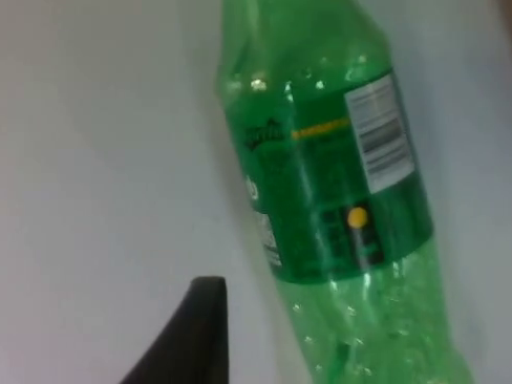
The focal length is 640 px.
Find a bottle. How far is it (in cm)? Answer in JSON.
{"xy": [306, 87], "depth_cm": 20.1}
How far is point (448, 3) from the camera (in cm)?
26.3
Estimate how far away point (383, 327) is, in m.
0.215
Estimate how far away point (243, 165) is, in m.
0.218
